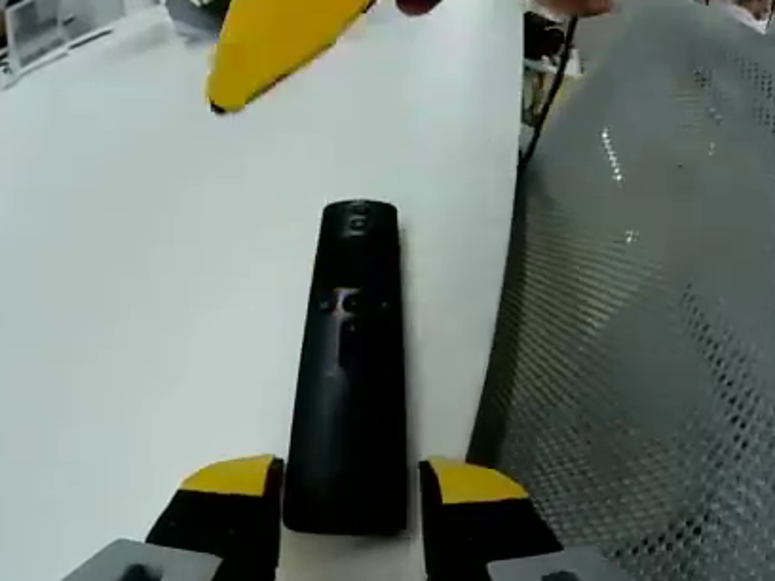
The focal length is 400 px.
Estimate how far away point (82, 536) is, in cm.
9.4
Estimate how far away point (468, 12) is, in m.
0.631
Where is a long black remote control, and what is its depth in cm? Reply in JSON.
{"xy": [346, 468], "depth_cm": 10.5}
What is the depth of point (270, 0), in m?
0.065
